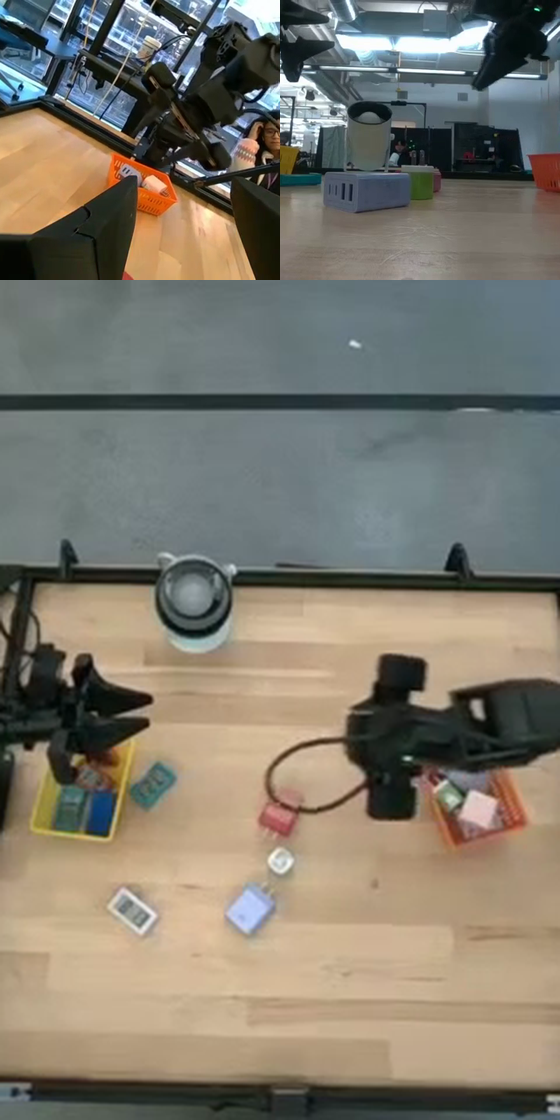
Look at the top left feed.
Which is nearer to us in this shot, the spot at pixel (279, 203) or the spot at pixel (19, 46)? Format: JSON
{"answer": "spot at pixel (279, 203)"}
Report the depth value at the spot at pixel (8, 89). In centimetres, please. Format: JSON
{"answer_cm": 287.6}
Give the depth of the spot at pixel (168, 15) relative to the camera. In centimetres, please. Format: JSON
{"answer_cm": 121.8}
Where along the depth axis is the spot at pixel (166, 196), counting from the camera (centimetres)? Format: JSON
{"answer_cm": 56.4}
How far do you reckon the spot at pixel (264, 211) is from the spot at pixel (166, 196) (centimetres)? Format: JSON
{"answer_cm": 50.4}
